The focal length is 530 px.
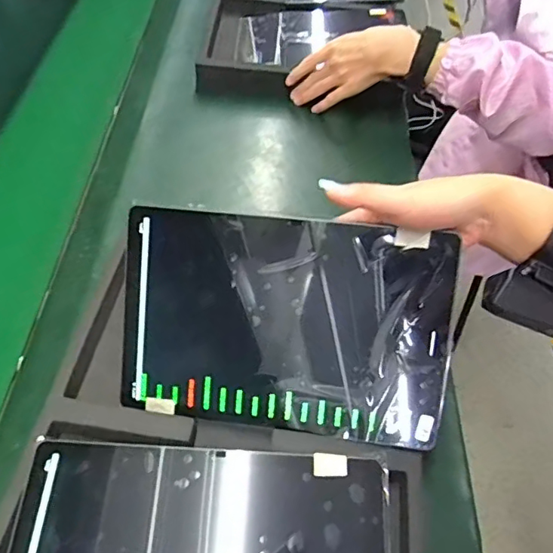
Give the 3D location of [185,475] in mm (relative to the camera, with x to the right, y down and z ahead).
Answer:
(-65, 144, 371)

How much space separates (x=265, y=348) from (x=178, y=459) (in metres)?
0.104

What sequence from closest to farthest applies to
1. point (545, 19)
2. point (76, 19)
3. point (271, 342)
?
point (271, 342) → point (545, 19) → point (76, 19)

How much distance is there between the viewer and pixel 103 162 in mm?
653

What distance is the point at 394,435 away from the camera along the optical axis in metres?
0.397

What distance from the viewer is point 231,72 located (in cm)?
74.4

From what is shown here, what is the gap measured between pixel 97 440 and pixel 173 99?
498mm

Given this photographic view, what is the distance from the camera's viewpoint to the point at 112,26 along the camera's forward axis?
876mm

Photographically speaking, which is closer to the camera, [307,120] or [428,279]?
[428,279]

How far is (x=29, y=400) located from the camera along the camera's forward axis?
17.34 inches

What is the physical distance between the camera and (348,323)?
15.70 inches

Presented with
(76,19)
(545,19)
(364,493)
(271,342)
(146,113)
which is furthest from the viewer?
(76,19)

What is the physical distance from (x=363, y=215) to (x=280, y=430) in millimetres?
177

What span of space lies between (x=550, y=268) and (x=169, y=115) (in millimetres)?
519

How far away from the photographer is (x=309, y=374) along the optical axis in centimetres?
40.6

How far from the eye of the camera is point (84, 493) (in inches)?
14.29

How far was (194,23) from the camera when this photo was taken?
864mm

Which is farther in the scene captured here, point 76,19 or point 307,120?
point 76,19

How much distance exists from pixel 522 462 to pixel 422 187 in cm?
108.6

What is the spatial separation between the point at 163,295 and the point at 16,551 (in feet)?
0.661

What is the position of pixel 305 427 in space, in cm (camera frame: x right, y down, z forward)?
(2.3, 11.9, 40.5)

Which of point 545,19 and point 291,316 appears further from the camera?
point 545,19

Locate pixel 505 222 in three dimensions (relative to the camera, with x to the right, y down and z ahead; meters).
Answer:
(0.164, -0.037, 0.377)
